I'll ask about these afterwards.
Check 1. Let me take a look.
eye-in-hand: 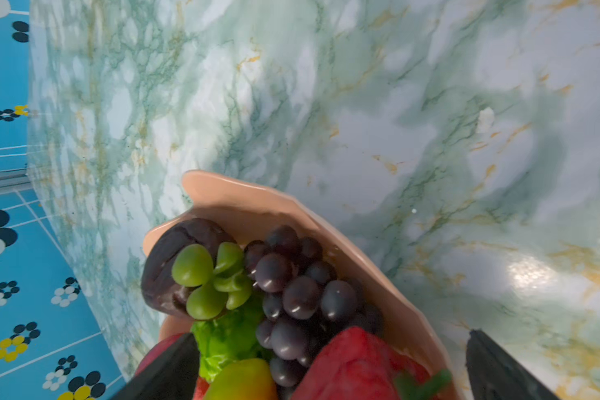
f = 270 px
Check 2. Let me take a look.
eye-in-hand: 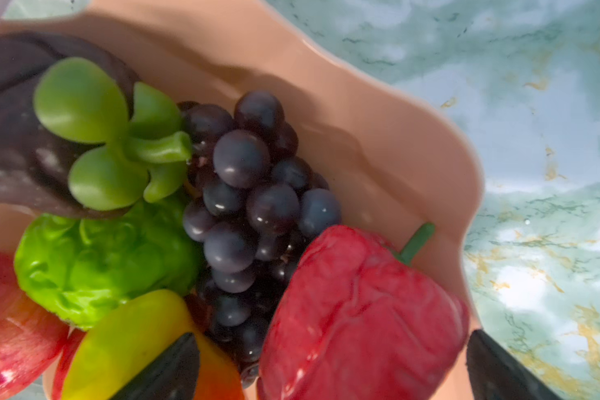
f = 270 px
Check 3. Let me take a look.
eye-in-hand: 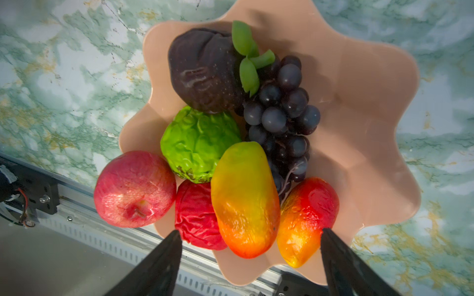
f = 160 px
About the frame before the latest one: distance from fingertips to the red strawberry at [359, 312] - 2.4 cm
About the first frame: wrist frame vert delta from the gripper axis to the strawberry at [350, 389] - 1.3 cm down
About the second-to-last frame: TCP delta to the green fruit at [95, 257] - 8.8 cm to the left, 2.0 cm up, 2.0 cm forward
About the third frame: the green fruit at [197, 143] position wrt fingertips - 3.9 cm to the left, 3.0 cm up, 5.4 cm forward
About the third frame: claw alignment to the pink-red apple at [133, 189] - 8.8 cm to the left, 0.1 cm up
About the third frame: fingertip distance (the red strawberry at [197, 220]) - 6.4 cm
